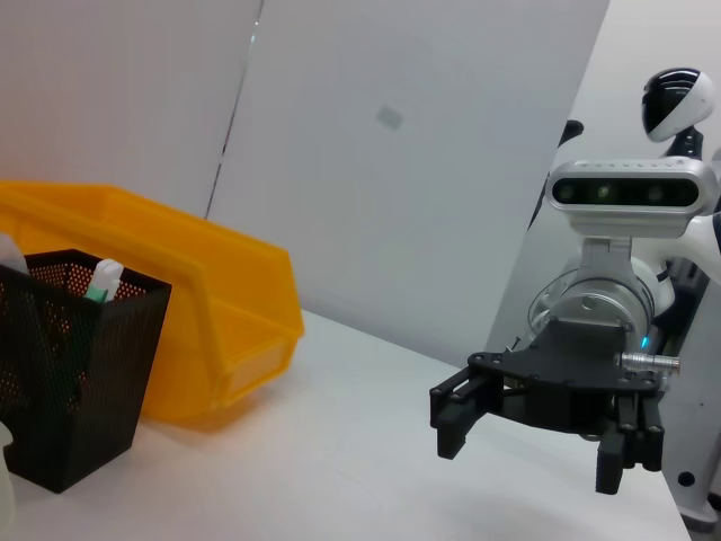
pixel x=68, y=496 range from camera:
37.8 cm.
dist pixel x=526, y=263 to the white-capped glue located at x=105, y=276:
236.6 cm.
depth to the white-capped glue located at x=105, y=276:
35.0 cm.
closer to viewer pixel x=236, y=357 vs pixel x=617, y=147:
Pixel x=236, y=357.
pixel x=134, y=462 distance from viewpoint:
43.0 cm.
